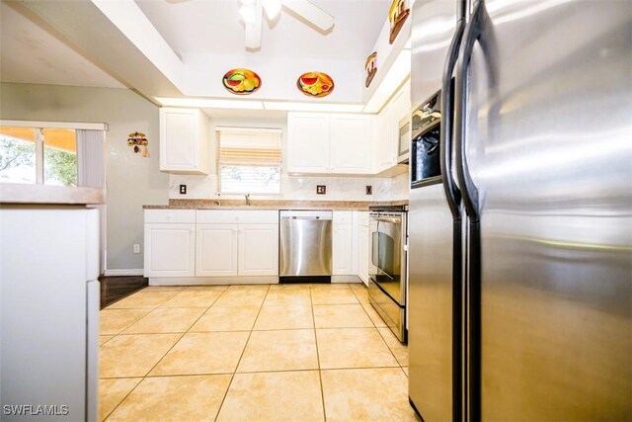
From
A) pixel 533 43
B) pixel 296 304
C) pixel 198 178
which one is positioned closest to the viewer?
pixel 533 43

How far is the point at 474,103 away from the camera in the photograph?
688 millimetres

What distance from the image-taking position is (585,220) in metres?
0.43

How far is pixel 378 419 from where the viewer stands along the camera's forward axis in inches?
43.5

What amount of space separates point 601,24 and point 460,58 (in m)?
0.29

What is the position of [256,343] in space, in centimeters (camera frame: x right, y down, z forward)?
(-40, 89, 171)

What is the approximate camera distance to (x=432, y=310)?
0.94m

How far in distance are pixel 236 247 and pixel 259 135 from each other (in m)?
1.66

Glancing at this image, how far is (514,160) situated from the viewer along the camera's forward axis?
0.56 metres

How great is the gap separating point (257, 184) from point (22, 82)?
348cm

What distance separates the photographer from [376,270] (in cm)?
223

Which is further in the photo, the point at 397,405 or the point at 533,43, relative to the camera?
the point at 397,405

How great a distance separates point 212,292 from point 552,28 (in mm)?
3080

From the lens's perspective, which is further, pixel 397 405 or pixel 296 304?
pixel 296 304

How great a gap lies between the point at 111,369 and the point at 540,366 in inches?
76.5

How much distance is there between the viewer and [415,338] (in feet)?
3.53

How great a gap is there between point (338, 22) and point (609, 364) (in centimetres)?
286

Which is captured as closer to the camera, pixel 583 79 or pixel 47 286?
pixel 583 79

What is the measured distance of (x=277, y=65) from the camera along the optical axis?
302 centimetres

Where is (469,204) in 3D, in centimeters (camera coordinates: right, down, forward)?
(41, -2, 68)

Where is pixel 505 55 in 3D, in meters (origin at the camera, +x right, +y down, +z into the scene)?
(0.44, -0.36, 0.59)

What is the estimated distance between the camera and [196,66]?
2.95 metres

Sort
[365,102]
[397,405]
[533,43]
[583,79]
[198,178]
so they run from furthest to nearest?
[198,178] > [365,102] > [397,405] > [533,43] > [583,79]
